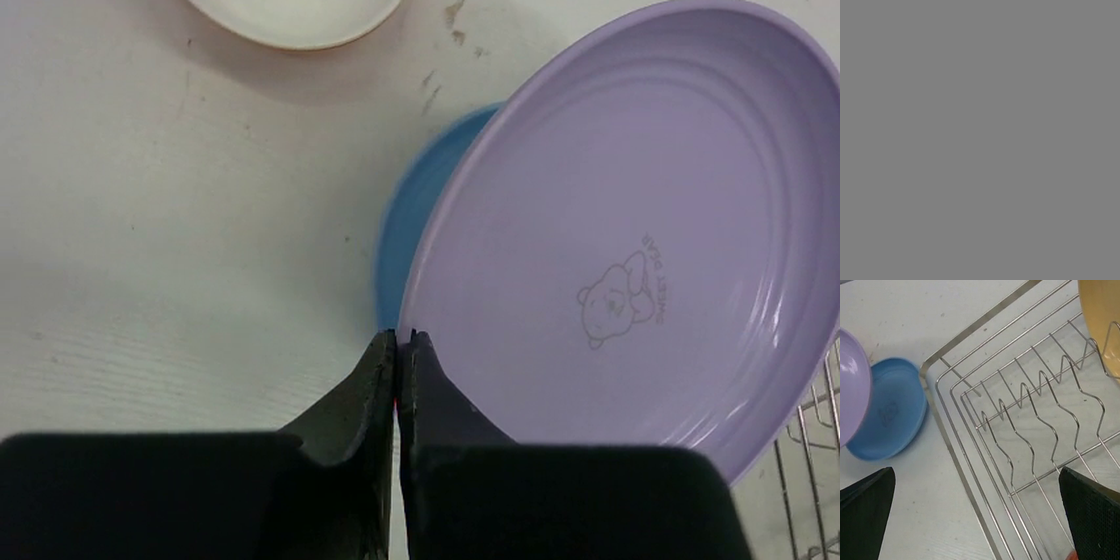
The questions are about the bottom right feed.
Give me the range from the camera to the dish rack at [1029, 427].
The camera is 395 mm from the dish rack at [1029, 427].
Tell me whether the dish rack at [1029, 427] is left or right of the end effector.
The answer is right.
